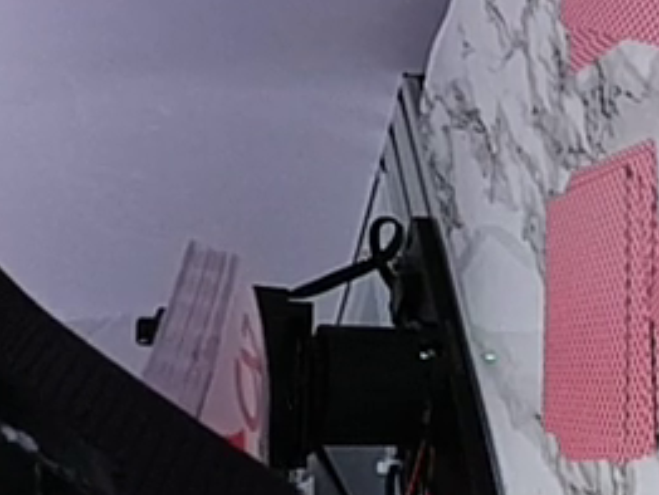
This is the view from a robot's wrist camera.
- the spot at x=18, y=217-the spot at x=413, y=56 closer to camera: spot at x=413, y=56
